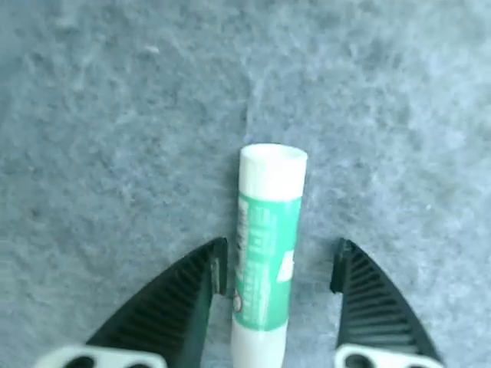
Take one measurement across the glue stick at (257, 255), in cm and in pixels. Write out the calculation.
Real span ~ 1.8 cm
Edges: (238, 254), (292, 258)
Span in pixels = sqrt((292 - 238)**2 + (258 - 254)**2) = 54 px
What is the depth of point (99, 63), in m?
0.104
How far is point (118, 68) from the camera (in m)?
0.104
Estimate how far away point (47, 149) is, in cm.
11.3
